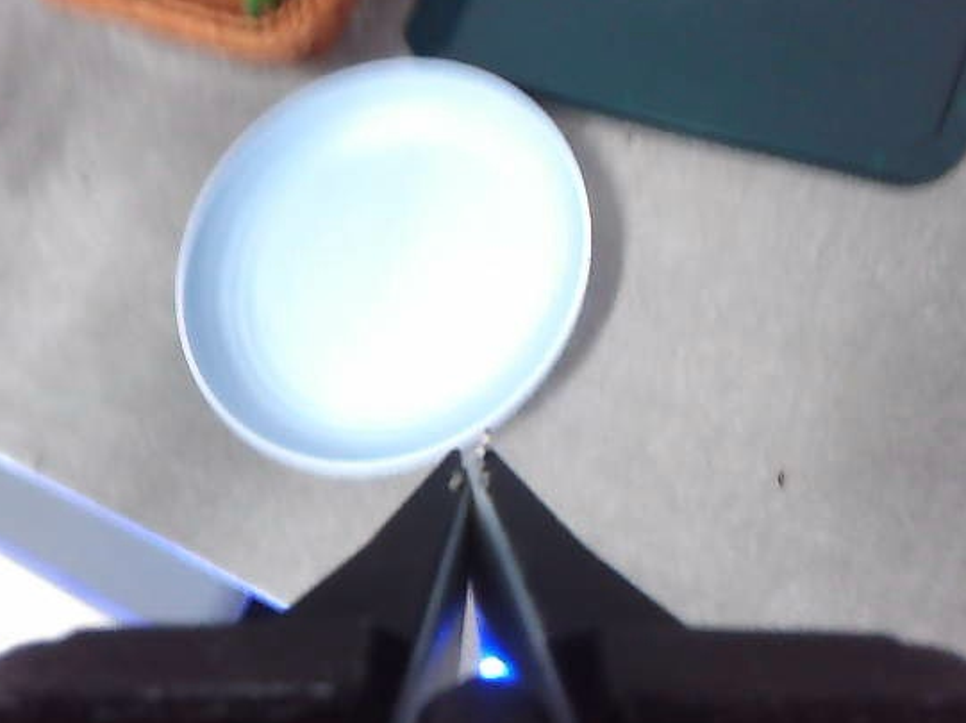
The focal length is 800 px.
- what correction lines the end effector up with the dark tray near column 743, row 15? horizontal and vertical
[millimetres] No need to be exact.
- right: 127 mm / up: 67 mm
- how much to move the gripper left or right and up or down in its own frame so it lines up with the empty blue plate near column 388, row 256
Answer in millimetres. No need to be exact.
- left: 39 mm / down: 41 mm
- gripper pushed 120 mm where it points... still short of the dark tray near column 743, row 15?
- yes
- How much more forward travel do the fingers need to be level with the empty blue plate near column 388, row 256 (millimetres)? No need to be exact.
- approx. 257 mm
